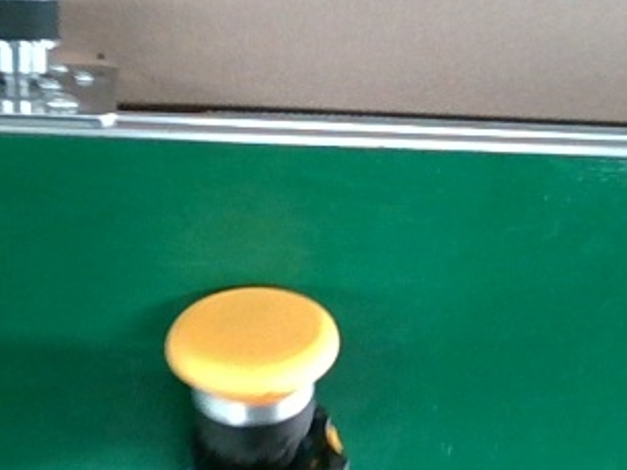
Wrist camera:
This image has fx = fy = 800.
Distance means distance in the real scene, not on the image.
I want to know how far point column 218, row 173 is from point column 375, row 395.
3.0 inches.

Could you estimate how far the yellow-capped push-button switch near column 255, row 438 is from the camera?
7.2 inches.

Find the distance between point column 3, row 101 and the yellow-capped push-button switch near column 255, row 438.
3.8 inches.

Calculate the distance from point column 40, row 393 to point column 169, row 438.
1.4 inches.

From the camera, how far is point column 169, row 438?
8.1 inches.

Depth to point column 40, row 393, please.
7.6 inches.

